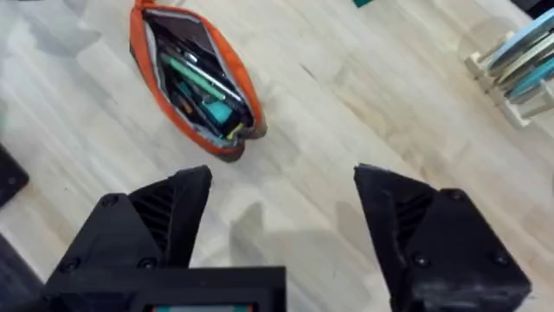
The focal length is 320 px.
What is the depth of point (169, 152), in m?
0.440
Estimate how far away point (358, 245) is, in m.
0.425
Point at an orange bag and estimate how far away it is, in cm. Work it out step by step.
Location: (170, 29)
Edge pixels: (157, 102), (230, 46)
Span in pixels = sqrt((230 - 157)^2 + (102 - 46)^2) = 92 px
Actual span ≈ 11.4 cm
Distance = focal length * actual span / span in pixels = 320 * 11.4 / 92 = 39.7 cm
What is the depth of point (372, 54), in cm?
47.6
